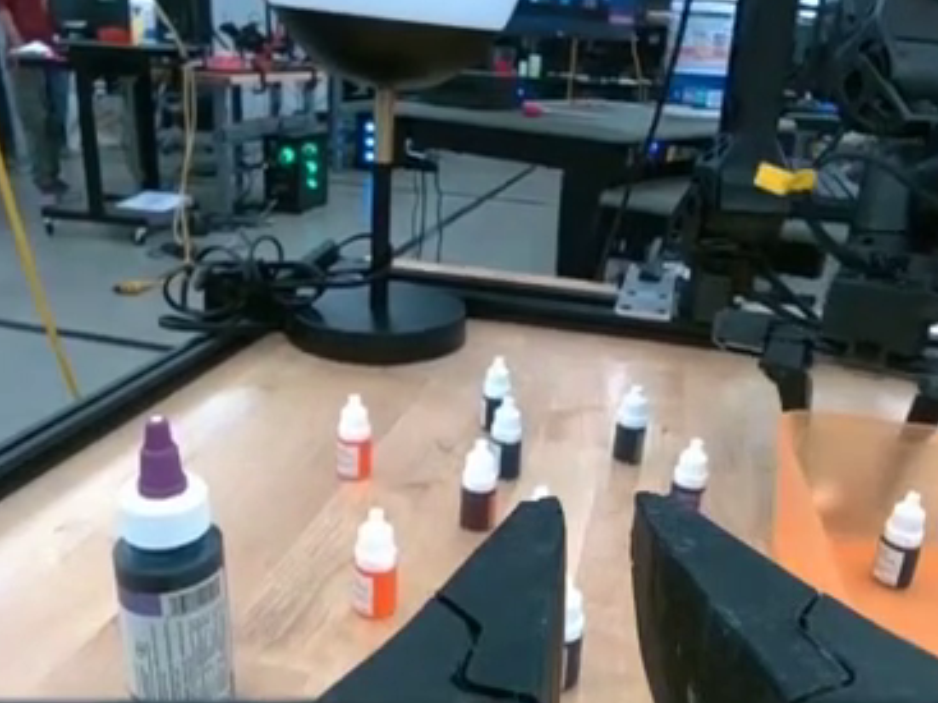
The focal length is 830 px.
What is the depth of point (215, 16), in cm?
448.0
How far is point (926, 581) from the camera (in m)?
0.417
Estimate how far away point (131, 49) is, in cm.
387.9
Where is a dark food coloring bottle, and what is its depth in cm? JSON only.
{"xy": [481, 474], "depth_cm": 42.4}
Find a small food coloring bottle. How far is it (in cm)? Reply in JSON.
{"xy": [379, 545], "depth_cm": 36.0}
